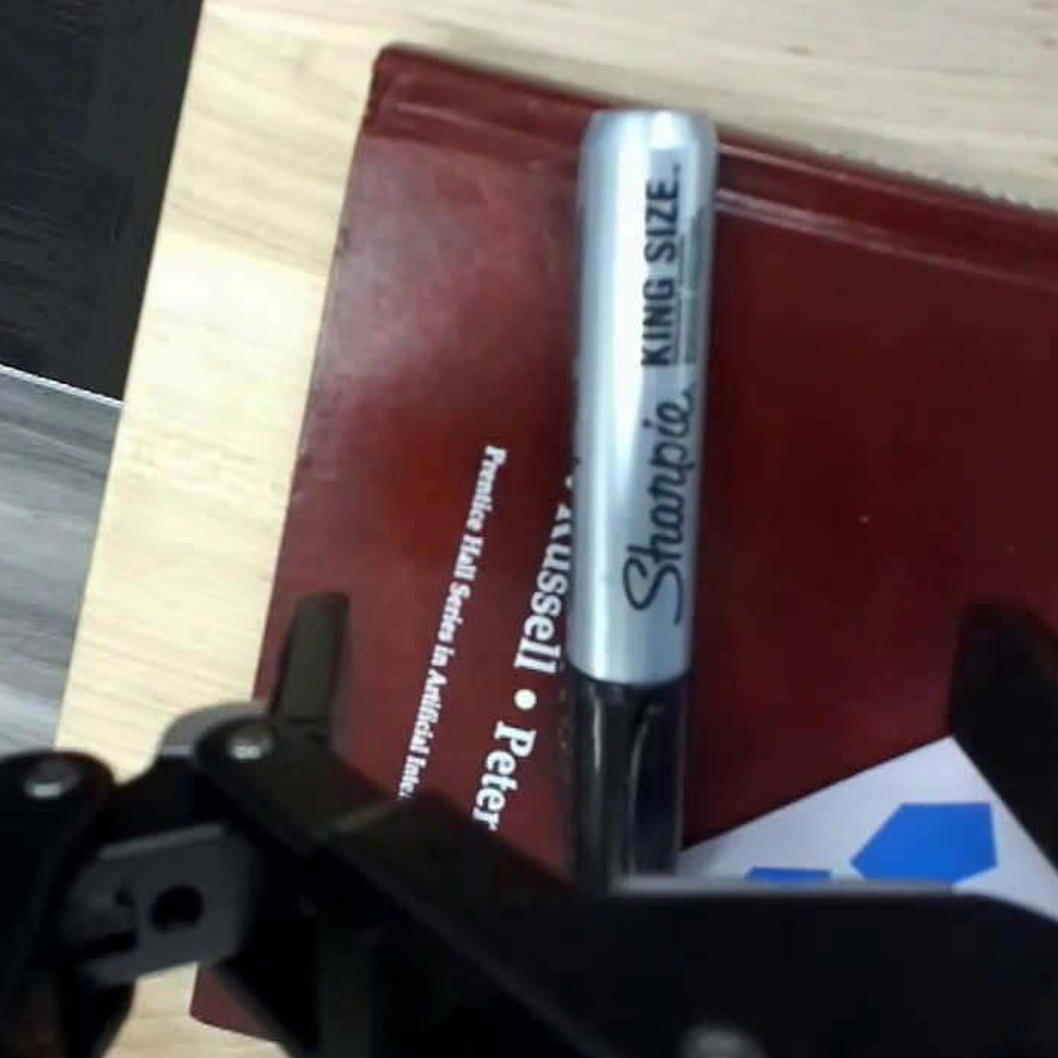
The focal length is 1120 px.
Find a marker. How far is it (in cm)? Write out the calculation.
Pixel: (645, 191)
Endpoints: (573, 496), (698, 502)
Apparent size = √((698 - 573)² + (502 - 496)²) = 125 px
Real size ≈ 2.0 cm
Depth = focal length × real size / apparent size = 1120 × 2.0 / 125 = 17.9 cm
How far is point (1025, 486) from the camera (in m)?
0.192
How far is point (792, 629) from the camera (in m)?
0.203
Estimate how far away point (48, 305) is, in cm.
110.9
